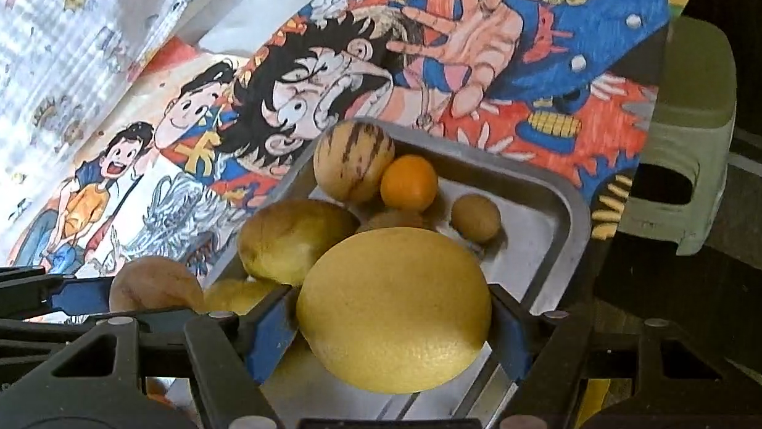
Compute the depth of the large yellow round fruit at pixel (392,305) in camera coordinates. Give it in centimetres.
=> approximately 11.2 cm
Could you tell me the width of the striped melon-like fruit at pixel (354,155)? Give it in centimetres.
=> approximately 4.2 cm
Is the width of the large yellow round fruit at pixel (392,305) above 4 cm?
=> yep
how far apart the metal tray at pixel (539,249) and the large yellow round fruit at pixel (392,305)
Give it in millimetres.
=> approximately 145 mm
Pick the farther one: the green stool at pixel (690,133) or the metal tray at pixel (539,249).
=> the green stool
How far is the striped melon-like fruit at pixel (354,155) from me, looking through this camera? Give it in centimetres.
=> approximately 26.4 cm
